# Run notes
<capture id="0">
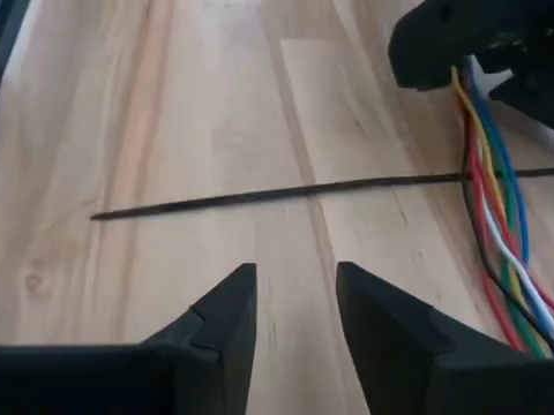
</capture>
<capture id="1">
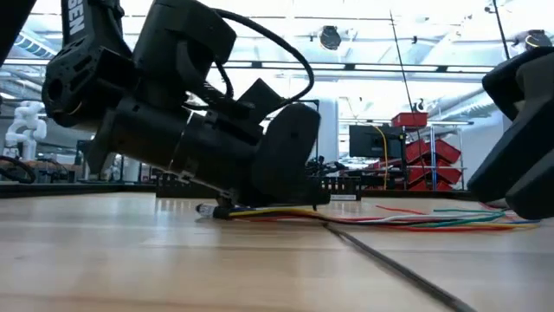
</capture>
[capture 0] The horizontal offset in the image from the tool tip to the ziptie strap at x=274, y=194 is 0.006 metres left.
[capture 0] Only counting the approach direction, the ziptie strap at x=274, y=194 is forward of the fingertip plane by 0.056 metres.
